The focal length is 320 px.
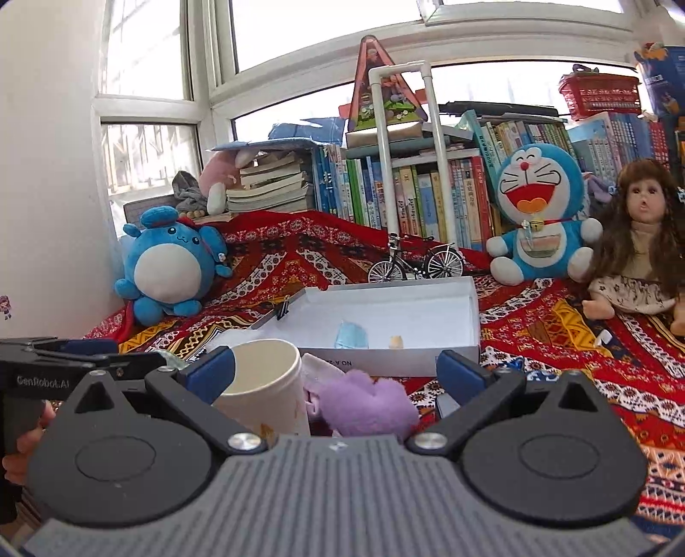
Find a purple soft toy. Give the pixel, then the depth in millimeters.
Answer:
(364, 401), 232 millimeters

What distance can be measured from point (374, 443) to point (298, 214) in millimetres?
597

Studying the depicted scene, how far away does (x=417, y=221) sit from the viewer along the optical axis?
644 millimetres

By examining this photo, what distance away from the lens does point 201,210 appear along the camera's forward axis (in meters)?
0.741

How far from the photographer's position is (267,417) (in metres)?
0.188

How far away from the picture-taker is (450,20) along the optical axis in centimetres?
58.0

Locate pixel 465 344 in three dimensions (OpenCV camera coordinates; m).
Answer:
(0.148, 0.082, 0.348)

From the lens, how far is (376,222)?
0.655 meters

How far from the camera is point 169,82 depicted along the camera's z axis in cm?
75.1

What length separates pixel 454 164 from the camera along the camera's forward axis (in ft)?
1.920

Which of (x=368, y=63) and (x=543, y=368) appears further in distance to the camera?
(x=368, y=63)

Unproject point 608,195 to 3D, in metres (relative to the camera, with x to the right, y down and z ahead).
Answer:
(0.492, -0.143, 0.414)

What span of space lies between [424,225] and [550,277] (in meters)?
0.286

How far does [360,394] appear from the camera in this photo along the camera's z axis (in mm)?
238

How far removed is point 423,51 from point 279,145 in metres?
0.459

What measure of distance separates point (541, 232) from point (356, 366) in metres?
0.370

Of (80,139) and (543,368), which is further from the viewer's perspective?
(80,139)

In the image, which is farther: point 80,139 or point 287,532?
point 80,139
